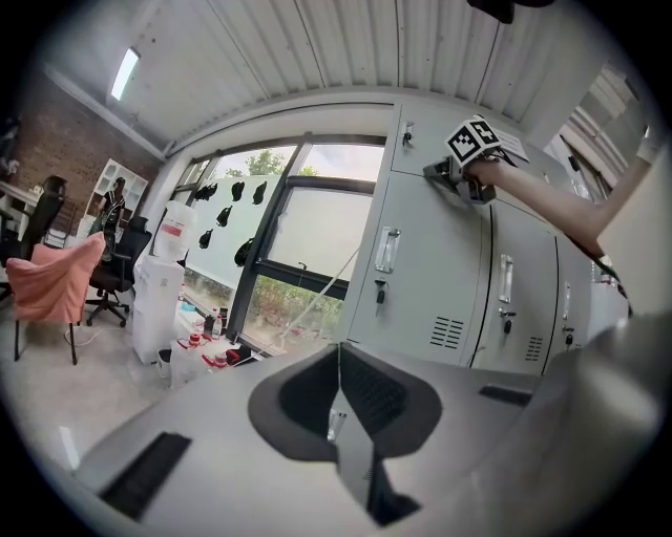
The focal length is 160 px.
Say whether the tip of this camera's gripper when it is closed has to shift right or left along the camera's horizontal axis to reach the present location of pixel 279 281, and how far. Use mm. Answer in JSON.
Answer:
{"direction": "left", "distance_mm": 451}

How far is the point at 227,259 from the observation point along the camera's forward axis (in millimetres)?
1347

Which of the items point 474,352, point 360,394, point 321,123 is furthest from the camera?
point 321,123

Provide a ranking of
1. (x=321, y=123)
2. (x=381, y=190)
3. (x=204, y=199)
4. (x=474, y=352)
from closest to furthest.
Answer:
(x=474, y=352)
(x=381, y=190)
(x=321, y=123)
(x=204, y=199)

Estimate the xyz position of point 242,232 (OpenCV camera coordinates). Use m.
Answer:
(-0.902, -0.346, 1.360)

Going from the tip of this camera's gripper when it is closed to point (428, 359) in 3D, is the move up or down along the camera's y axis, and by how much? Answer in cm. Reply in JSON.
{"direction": "down", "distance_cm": 13.6}

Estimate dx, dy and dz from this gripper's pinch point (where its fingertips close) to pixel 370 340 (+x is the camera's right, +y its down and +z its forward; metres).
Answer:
(0.061, 0.096, 0.198)

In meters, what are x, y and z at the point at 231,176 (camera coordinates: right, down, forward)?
(-1.338, -1.171, 1.632)

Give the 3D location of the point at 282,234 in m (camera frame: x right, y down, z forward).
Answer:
(-0.440, -0.280, 1.244)

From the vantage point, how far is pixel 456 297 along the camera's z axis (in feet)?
0.949

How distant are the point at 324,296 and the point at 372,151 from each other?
140.3cm

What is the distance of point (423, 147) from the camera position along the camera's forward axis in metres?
0.374

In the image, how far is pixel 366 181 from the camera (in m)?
1.163

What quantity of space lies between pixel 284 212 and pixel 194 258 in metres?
1.251

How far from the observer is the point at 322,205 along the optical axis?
122.5 cm

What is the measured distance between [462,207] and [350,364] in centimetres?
43.7

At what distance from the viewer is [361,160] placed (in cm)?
129.4

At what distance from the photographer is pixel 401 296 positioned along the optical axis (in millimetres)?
314

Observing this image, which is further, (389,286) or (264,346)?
(264,346)

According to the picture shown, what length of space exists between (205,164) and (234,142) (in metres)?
0.795

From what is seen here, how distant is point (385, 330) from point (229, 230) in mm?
1701

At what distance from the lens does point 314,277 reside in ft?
3.537

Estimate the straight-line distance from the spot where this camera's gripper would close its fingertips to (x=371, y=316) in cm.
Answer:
22.2

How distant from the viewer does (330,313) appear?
108.4 centimetres

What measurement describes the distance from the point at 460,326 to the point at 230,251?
1.700 metres

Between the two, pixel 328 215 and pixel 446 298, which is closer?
pixel 446 298

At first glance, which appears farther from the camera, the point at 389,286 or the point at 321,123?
the point at 321,123
